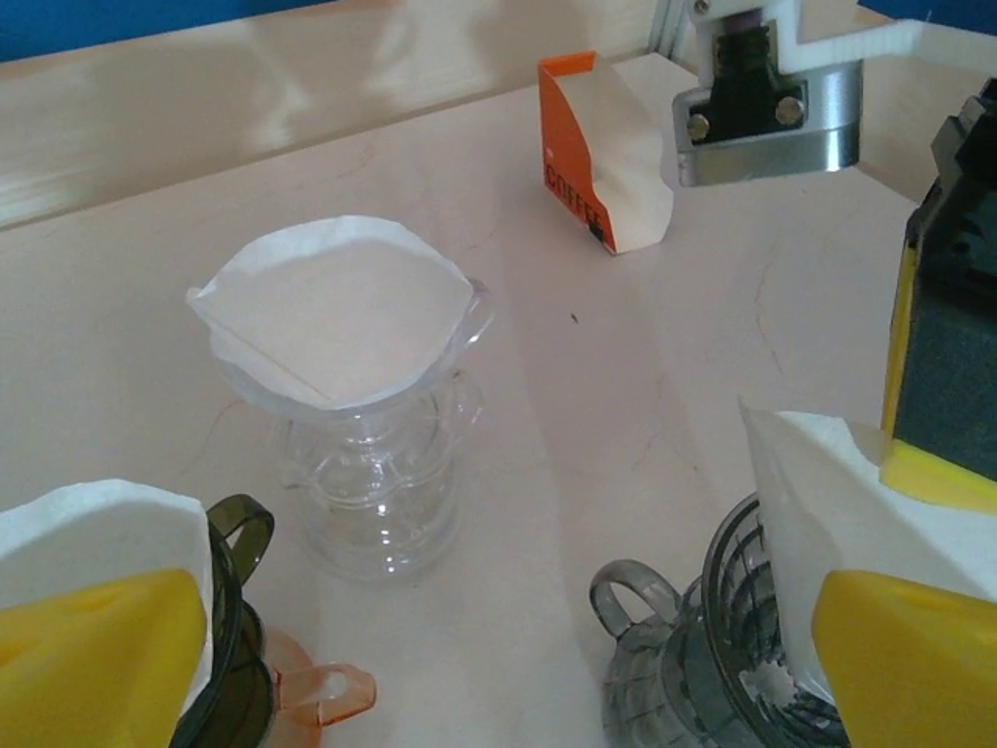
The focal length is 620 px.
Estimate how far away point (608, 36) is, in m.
0.81
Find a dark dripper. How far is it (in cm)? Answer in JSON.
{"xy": [234, 569], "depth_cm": 19.5}
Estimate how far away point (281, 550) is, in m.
0.37
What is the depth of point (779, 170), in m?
0.14
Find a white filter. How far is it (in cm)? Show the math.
Location: (332, 312)
Endpoints: (233, 366), (443, 255)
Apparent size = √((443 - 233)² + (366 - 255)²) = 238 px
Physical size ≈ 9.6 cm
Distance from the camera = focal length · physical size / apparent size = 620 · 9.6 / 238 = 25.0 cm
